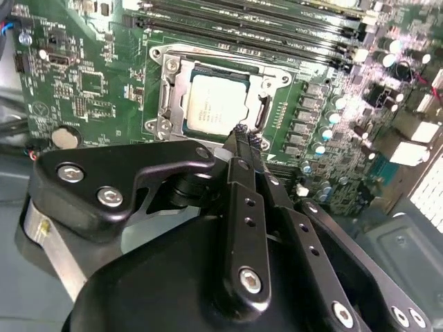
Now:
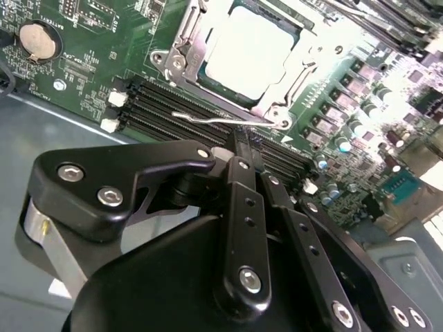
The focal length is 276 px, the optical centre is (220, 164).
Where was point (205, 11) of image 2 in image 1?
[173, 84]
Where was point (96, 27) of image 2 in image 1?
[101, 117]
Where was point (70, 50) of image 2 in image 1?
[87, 138]
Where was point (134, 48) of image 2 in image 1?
[132, 123]
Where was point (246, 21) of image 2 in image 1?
[205, 83]
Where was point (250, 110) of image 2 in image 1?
hidden
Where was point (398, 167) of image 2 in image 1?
[373, 154]
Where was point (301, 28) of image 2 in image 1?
[248, 75]
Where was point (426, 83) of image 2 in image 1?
[369, 82]
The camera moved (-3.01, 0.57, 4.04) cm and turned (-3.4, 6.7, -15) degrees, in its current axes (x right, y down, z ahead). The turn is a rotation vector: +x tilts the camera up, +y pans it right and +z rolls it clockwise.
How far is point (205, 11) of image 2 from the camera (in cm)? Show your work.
In image 1: (173, 84)
Lens distortion: small
Corrected for the turn = (173, 84) rotated by (3.4, -6.7, 15) degrees = (164, 50)
Disparity in x = 164 - 205 = -41 px
Pixels from centre = 164 - 220 = -56 px
Depth = (focal length * move right - pixels from centre * move ahead) / disparity = (276 * (-3.01) - (-56) * 4.04) / (-41) = (-830.76 - (-226.24)) / (-41) = -604.52 / (-41) = 14.7 cm
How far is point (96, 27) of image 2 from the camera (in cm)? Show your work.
In image 1: (101, 117)
Lens distortion: small
Corrected for the turn = (101, 117) rotated by (3.4, -6.7, 15) degrees = (79, 61)
Disparity in y = 61 - 27 = 34 px
Pixels from centre = 61 - 164 = -103 px
Depth = (focal length * move down - pixels from centre * move ahead) / disparity = (276 * 0.57 - (-103) * 4.04) / 34 = (157.32 - (-416.12)) / 34 = 573.44 / 34 = 16.9 cm
